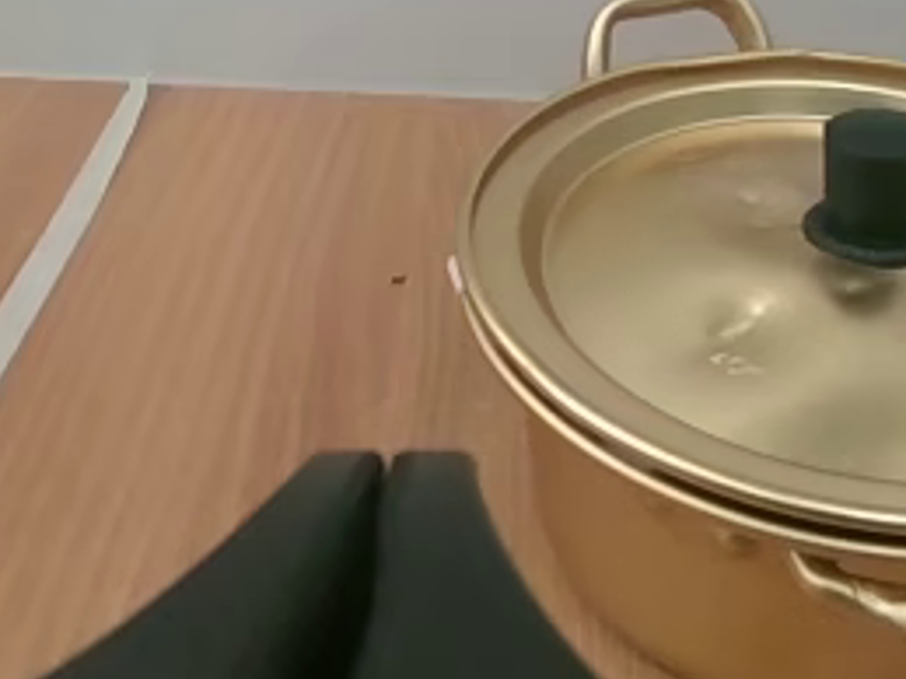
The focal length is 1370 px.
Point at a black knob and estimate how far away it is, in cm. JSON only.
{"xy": [879, 187], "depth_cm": 27.0}
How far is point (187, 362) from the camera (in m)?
0.364
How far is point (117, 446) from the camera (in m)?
0.334
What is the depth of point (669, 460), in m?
0.231
